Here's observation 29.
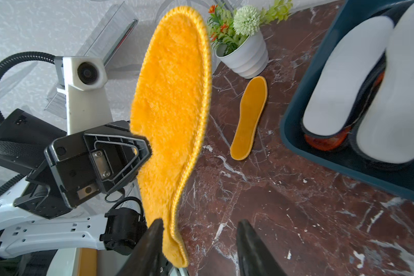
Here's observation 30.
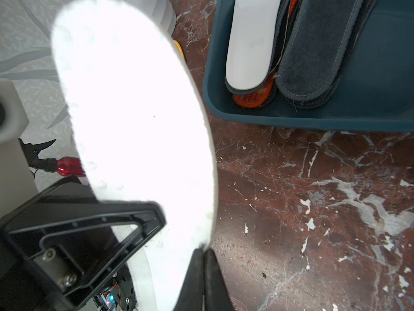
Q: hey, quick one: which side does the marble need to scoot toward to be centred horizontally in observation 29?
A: left
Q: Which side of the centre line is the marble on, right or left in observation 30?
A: right
